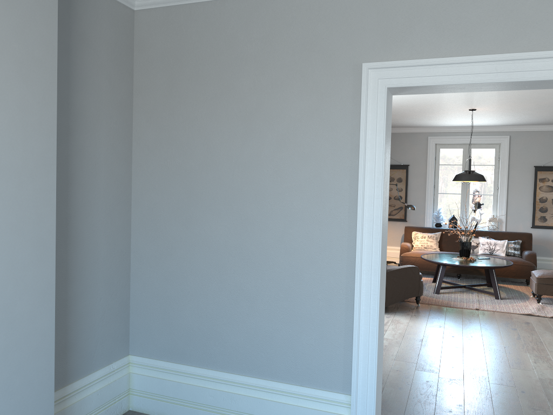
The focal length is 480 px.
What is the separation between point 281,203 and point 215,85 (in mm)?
842

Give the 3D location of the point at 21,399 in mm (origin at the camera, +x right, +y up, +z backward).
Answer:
(-1125, -860, -2112)

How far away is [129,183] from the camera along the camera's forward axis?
125 inches

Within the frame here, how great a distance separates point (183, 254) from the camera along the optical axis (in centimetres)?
307

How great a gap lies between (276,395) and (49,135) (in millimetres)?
1898

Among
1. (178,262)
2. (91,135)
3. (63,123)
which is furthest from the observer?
(178,262)

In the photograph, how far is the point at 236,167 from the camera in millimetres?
2920

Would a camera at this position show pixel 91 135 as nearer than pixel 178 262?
Yes

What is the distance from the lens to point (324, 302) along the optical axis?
2.75 meters

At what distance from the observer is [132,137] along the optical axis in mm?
3184

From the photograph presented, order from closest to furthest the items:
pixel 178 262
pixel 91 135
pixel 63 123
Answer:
pixel 63 123, pixel 91 135, pixel 178 262

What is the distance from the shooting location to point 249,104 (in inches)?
113

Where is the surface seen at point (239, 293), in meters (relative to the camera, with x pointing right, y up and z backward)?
(-0.23, -0.54, -2.94)

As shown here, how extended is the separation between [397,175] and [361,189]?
7.25 meters

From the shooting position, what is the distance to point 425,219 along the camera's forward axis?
9.42 m

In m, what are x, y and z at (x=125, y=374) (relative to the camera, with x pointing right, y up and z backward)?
(-1.00, -1.12, -3.16)

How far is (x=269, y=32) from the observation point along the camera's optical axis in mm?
2821

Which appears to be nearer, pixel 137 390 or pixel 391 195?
pixel 137 390

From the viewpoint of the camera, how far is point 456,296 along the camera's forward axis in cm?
684

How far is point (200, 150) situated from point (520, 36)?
187 centimetres

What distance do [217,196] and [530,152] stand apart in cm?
771

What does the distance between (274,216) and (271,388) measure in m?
1.02

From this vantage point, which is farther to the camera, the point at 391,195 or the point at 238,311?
the point at 391,195
